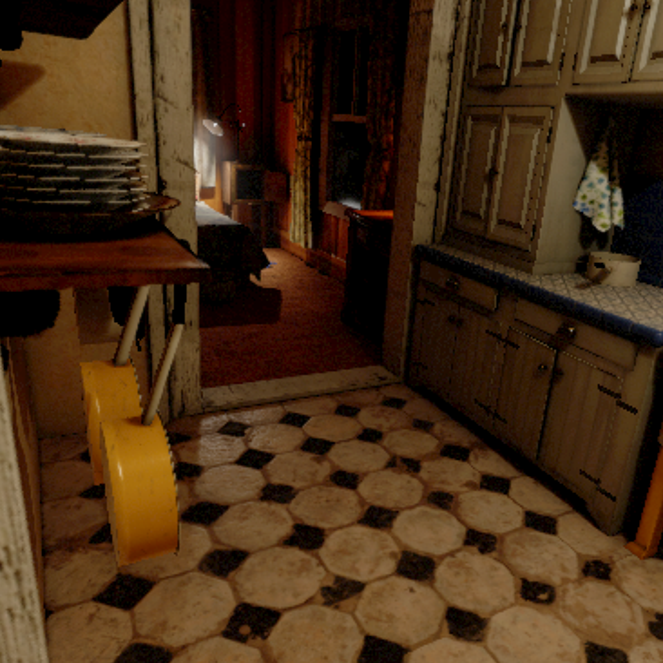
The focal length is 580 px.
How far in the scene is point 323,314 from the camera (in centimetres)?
451

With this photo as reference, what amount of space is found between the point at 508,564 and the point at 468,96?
7.02 feet

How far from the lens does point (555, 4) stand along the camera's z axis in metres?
2.24

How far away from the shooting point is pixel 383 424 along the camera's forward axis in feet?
9.26

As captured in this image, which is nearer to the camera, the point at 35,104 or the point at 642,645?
the point at 642,645

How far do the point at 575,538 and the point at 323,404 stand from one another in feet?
4.64

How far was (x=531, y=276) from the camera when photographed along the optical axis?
2438mm

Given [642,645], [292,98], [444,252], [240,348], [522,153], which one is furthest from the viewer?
[292,98]

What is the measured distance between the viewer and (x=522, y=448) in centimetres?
239

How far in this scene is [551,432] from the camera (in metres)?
2.24

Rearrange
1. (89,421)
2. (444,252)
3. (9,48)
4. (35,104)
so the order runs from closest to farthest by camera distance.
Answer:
(89,421), (9,48), (35,104), (444,252)

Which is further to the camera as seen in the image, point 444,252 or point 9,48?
point 444,252

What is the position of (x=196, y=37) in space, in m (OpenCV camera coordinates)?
(-1.30, -2.94, 6.12)

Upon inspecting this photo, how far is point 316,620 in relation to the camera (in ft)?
5.48

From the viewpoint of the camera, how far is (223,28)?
6.32 meters

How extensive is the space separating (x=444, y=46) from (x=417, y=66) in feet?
0.52

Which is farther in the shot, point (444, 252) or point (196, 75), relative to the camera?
point (196, 75)

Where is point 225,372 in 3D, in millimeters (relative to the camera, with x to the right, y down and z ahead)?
(-572, 235, 3368)

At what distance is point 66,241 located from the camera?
860 millimetres

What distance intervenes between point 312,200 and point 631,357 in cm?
446

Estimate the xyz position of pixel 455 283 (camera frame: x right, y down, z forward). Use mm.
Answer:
(599, -224, 2694)

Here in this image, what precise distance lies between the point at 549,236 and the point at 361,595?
1.65 metres

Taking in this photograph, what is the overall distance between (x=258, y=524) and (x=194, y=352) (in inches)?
38.1
